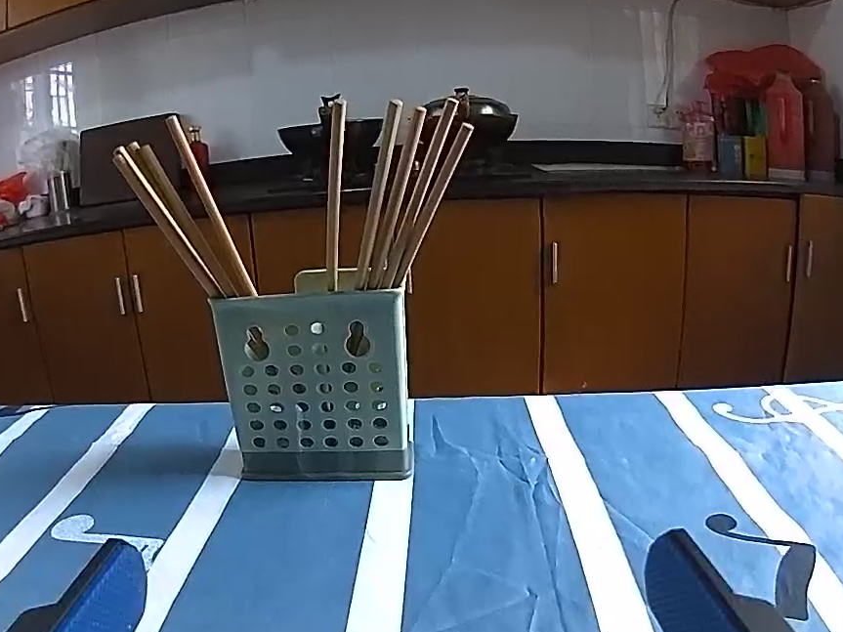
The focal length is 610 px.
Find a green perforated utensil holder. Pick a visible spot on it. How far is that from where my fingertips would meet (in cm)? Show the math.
Where the fingertips would meet: at (402, 533), depth ≈ 12.9 cm
Green perforated utensil holder: at (314, 364), depth ≈ 41.1 cm
Forward = object depth - fingertip depth = 41.1 - 12.9 = 28.2 cm
Right of the fingertips ≈ -5.8 cm
Down from the fingertips ≈ -3.8 cm
Straight-line distance = sqrt(forward^2 + right^2 + down^2) = sqrt(28.2^2 + (-5.8)^2 + (-3.8)^2) = 29.0 cm
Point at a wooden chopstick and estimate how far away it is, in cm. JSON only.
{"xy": [130, 171], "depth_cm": 33.1}
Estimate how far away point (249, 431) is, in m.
0.436
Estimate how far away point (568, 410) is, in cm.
53.3
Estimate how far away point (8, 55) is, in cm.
178.0
